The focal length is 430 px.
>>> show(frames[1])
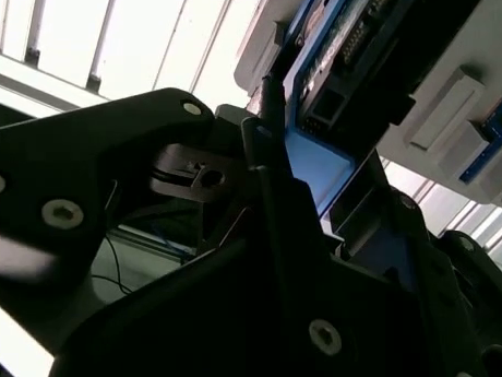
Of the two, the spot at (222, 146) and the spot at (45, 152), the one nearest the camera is the spot at (45, 152).
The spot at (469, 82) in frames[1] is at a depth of 0.24 m.
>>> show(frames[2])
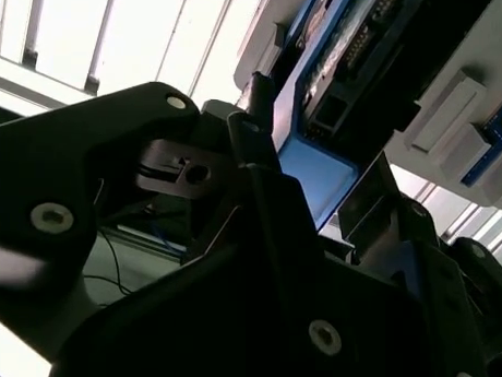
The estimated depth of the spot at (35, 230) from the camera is 0.06 m.
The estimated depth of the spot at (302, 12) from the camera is 0.22 m.
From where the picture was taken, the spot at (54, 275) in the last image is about 0.06 m away.
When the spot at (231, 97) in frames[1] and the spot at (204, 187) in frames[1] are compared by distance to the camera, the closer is the spot at (204, 187) in frames[1].
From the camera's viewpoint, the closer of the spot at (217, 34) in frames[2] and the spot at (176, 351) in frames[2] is the spot at (176, 351) in frames[2].
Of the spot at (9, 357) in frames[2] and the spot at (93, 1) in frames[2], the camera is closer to the spot at (9, 357) in frames[2].
